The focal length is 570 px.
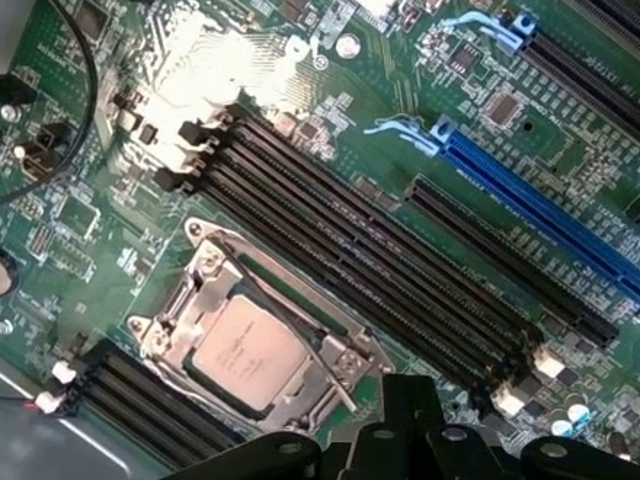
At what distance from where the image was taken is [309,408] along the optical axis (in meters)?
0.239

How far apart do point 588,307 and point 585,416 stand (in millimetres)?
44

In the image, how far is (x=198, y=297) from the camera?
0.234m

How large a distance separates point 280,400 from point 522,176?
0.132 meters

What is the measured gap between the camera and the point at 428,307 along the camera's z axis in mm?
217

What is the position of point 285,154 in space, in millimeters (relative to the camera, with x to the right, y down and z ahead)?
(-12, -31, 208)

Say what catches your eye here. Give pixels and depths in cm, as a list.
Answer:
- cpu (249, 349): 23.5 cm

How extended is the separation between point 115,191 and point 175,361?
0.075m

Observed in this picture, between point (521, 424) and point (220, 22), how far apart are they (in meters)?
0.191

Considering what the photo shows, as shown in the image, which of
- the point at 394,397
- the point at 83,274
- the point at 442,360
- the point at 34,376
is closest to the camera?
the point at 394,397

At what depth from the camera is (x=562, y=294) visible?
19.3 cm

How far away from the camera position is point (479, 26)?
0.183 m

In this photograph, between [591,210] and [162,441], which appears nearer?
[591,210]

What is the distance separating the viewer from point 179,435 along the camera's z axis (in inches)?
10.46

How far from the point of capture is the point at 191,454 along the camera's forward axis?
0.268 meters

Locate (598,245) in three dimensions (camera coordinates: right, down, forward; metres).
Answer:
(0.093, 0.002, 0.185)

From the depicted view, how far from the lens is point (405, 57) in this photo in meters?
0.192

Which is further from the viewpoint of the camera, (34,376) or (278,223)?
(34,376)
